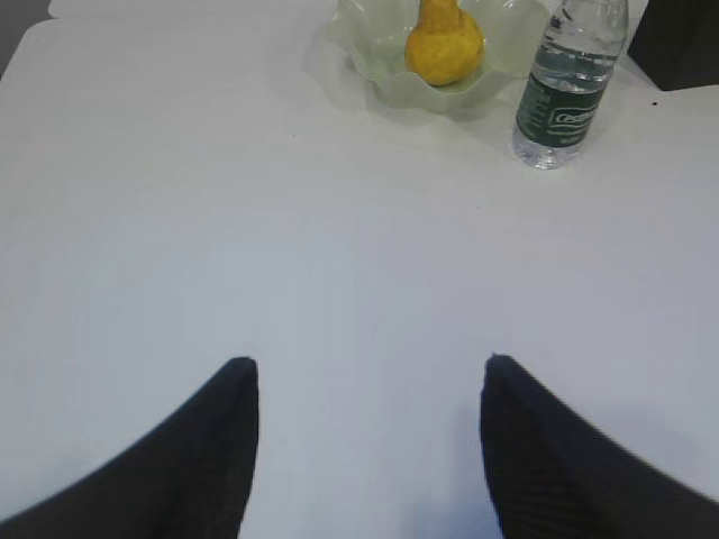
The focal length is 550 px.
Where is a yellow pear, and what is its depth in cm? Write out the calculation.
Location: (443, 43)
Edges: (406, 43), (483, 43)
Apparent size = 483 - 406 = 77 px
True size: about 7.4 cm
Distance from the camera = focal length * true size / apparent size = 550 * 7.4 / 77 = 52.9 cm
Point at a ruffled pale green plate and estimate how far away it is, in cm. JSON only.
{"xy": [370, 34], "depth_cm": 58.2}
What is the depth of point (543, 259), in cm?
42.4
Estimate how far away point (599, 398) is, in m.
0.356
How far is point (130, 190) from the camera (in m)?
0.467
